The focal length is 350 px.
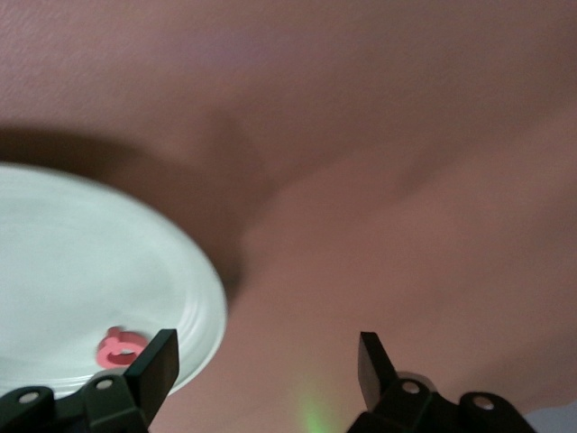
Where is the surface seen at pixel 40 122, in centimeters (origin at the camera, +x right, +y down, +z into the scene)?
(-10.9, -4.2, 15.0)

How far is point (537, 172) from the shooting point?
25.0 cm

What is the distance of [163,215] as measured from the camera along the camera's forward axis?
19.1cm

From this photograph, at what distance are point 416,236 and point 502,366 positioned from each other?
30.7 centimetres

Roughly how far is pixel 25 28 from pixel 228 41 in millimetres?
76

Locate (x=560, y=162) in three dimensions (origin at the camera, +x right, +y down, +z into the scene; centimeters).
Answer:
(19.4, -4.2, 25.0)

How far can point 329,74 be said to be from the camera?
171mm

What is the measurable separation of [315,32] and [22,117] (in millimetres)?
133

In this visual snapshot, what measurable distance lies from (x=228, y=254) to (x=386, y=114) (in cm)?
12.4

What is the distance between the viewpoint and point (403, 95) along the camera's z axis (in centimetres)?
18.7

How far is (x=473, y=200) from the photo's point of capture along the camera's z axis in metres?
0.249

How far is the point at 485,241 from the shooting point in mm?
280

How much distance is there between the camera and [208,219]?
0.657 feet

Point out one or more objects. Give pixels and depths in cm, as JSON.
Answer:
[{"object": "mint plate", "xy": [203, 308], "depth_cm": 22.2}]

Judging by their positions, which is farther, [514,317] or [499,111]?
[514,317]

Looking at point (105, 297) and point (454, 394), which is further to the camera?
point (454, 394)

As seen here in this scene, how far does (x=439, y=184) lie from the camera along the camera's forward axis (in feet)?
0.758
